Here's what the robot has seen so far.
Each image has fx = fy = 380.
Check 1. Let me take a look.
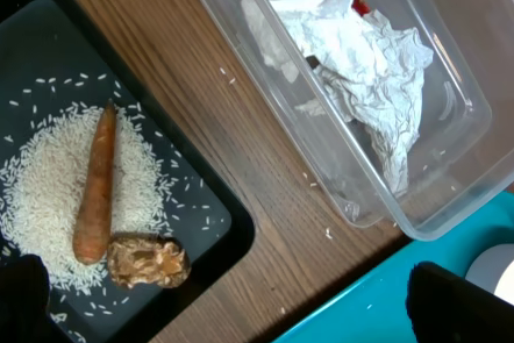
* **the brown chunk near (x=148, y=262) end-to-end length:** 6.4 centimetres.
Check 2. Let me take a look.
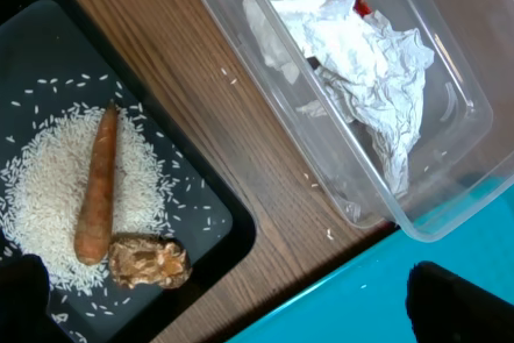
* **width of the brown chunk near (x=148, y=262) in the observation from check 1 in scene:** 3.7 centimetres.
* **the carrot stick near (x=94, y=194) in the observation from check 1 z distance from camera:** 28.4 centimetres.
